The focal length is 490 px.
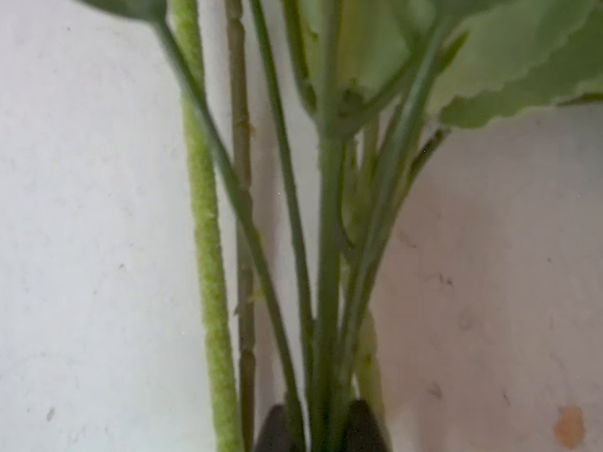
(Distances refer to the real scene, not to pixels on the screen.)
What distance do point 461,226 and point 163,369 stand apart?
0.285 ft

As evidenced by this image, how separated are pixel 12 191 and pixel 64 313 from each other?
3.9 cm

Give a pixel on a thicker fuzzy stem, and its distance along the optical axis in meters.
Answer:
[204, 206], 0.131 meters

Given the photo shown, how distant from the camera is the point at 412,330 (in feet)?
0.379

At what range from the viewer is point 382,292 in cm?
11.7

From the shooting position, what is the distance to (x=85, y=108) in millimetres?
145

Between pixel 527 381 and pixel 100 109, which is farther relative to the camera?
pixel 100 109

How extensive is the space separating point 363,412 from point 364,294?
19 millimetres

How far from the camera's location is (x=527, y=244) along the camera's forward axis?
0.106 meters

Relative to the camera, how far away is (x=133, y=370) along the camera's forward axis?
14.4 centimetres

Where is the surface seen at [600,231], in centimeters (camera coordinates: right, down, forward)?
(6.3, 0.1, 10.2)

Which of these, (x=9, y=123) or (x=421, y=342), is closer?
(x=421, y=342)

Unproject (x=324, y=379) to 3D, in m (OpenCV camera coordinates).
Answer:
(0.004, 0.026, 0.095)

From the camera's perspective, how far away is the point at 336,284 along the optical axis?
0.298 ft

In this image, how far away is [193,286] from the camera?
0.448 ft

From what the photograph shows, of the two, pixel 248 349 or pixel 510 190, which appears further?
pixel 248 349

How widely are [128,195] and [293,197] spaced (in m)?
0.050

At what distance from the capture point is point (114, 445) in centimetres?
14.8
